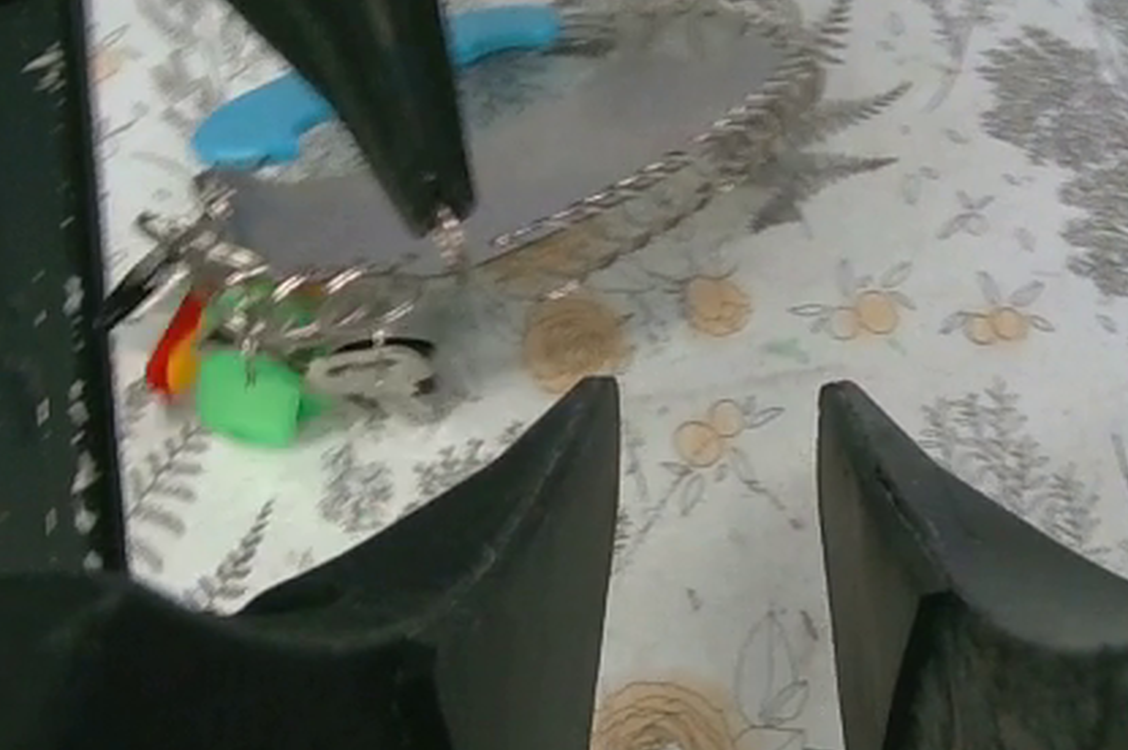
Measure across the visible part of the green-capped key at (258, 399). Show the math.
Real span ≈ 2.5 cm
Opposite edges: (193, 387), (305, 409)
Apparent span = √((305 - 193)² + (409 - 387)²) = 114 px
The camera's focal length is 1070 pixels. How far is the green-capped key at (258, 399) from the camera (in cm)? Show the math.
Distance from the camera = focal length · real span / apparent span = 1070 · 2.5 / 114 = 23.5 cm
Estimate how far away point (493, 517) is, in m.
0.094
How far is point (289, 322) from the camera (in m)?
0.208
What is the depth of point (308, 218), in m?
0.212
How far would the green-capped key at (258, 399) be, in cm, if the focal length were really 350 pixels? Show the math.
Distance from the camera = focal length · real span / apparent span = 350 · 2.5 / 114 = 7.7 cm
